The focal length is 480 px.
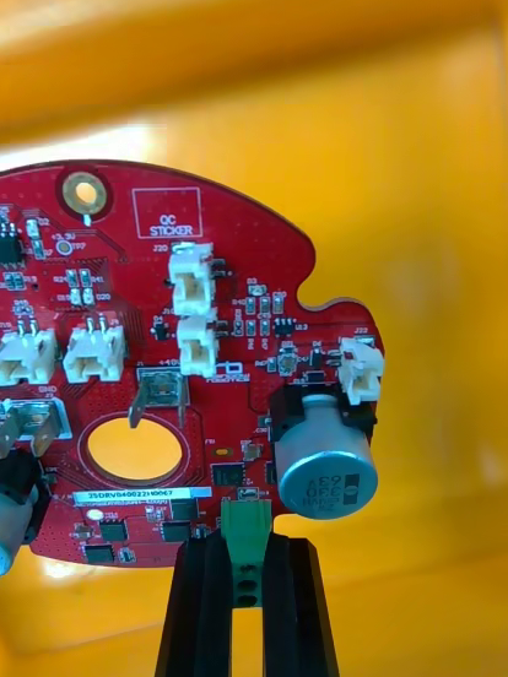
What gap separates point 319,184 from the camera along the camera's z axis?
206 mm

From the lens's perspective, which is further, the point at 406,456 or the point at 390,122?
the point at 406,456

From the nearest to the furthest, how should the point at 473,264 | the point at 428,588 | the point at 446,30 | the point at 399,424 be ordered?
the point at 446,30 < the point at 473,264 < the point at 399,424 < the point at 428,588

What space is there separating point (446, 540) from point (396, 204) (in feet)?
0.603

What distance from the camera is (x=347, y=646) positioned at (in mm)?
243

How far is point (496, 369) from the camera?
237 mm

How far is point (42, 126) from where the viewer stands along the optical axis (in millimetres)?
189

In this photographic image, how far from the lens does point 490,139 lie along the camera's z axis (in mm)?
204

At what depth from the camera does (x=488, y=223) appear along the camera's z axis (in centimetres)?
21.5

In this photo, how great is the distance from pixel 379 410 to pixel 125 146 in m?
0.168

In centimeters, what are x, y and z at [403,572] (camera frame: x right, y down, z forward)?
(8.3, 13.0, 27.0)

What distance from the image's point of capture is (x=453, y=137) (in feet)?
0.664

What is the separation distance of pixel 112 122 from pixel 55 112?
0.022m

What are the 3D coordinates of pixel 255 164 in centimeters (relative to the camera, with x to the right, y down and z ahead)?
(0.1, -7.3, 20.2)

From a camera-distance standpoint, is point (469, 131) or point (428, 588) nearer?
point (469, 131)

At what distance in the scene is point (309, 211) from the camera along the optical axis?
0.209 meters

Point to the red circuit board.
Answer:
[155, 340]

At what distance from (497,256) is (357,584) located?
0.622ft
